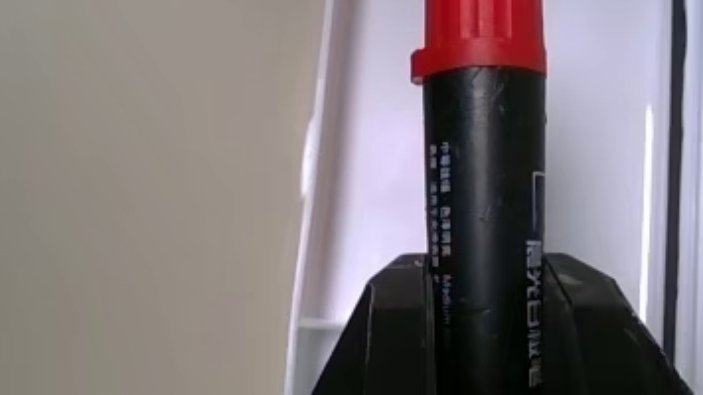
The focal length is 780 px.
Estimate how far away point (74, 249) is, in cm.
18.6
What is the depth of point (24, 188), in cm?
18.8
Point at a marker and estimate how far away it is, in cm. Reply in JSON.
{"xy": [480, 64], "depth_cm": 10.7}
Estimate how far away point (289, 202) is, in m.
0.188
